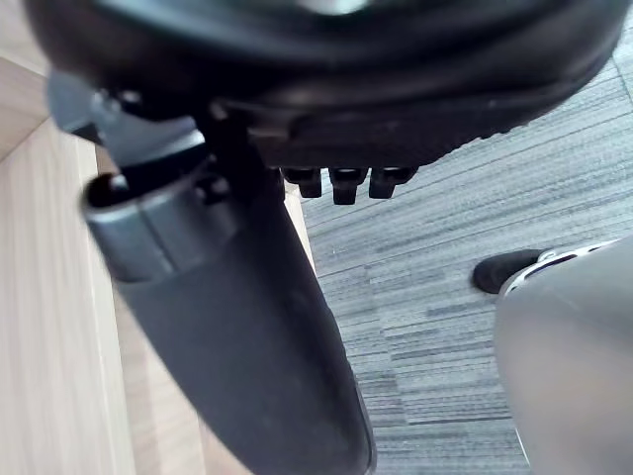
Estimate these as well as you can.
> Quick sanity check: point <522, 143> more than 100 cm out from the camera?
Nope
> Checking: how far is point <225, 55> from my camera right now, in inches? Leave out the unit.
1.6
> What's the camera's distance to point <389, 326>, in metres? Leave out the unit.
0.614
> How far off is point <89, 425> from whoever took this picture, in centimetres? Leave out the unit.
26.3
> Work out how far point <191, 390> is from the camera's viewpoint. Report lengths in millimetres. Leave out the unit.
61
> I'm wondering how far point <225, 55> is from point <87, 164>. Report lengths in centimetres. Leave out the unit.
34.8
